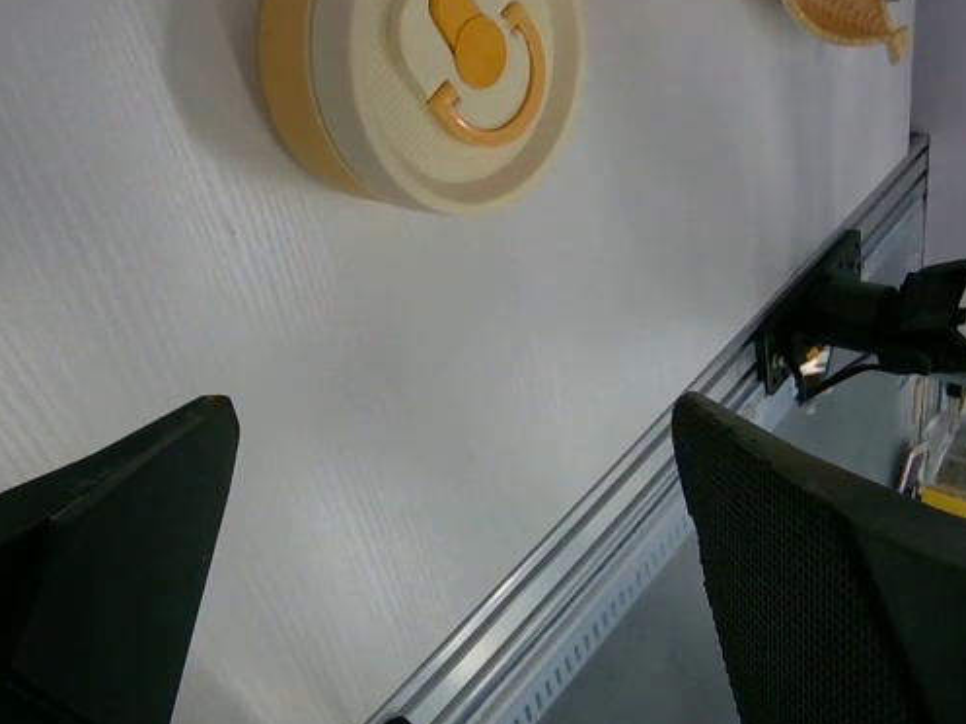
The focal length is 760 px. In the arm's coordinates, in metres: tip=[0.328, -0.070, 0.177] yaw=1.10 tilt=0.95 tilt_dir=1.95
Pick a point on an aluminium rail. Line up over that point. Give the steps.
Aluminium rail: at (628, 520)
Going straight down, the gripper lands at: (138, 298)
Offset right in the image ≈ 0.339 m
Offset up in the image ≈ -0.212 m
Image right, in the arm's axes = (cos(yaw), sin(yaw)) = (cos(1.10), sin(1.10)) = (0.454, 0.891)
Image up, in the arm's axes = (-sin(yaw), cos(yaw)) = (-0.891, 0.454)
Move = offset right × image right + offset up × image up = 0.339 × (0.454, 0.891) + (-0.212) × (-0.891, 0.454) = (0.343, 0.206) m
Target = tip + move = (0.328, -0.070) + (0.343, 0.206) = (0.671, 0.136) m
Length of the move = √(0.343² + 0.206²) = 0.400 m
Lined up before moving (within 0.02 m)? 0.400 ≥ 0.02, so no
